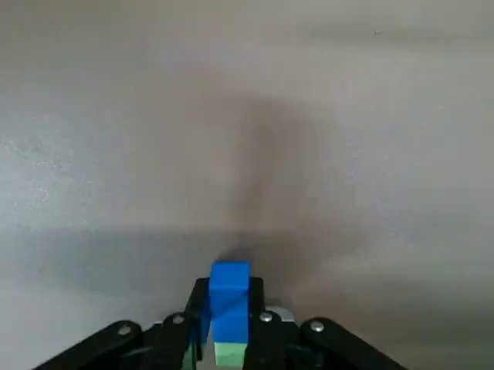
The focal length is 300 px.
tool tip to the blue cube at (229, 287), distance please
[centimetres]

2.0

